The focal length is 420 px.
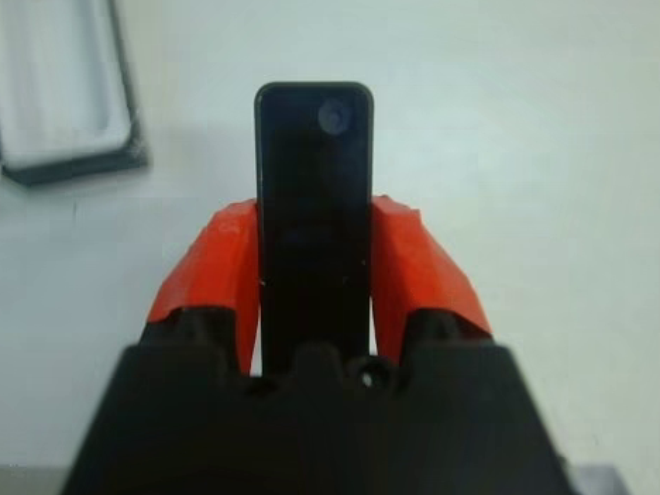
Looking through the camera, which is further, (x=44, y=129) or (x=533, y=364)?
(x=533, y=364)

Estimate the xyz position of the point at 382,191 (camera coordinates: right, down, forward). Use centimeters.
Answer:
(2.3, -2.5, 18.4)

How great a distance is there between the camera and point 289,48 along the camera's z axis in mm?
187

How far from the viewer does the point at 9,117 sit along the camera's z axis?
0.457 ft

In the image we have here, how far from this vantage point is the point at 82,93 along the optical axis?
0.536 ft

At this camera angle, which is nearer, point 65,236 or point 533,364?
point 65,236

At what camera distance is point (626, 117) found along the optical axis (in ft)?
0.711

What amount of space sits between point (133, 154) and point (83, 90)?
0.131 ft

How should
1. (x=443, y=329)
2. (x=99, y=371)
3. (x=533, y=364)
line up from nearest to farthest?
(x=443, y=329)
(x=99, y=371)
(x=533, y=364)

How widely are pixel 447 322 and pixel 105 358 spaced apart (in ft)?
0.436

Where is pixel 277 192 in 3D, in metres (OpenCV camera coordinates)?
(-0.014, -0.015, 0.113)

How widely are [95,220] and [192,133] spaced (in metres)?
0.052

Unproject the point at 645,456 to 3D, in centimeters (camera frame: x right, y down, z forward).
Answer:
(13.7, 9.1, 18.7)

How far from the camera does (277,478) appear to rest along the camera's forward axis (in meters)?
0.045

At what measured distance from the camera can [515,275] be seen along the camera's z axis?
19.0 centimetres

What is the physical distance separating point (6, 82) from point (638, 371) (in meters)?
0.281

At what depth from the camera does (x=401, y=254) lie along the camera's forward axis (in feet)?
0.301

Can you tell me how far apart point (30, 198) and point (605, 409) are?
0.830 ft

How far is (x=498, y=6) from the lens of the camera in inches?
8.36

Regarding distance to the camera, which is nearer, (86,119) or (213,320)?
(213,320)

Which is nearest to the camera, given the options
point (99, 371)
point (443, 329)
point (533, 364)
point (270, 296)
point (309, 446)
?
point (309, 446)

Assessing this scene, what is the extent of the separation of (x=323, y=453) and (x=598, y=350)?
0.189 metres

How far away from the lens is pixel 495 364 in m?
0.060
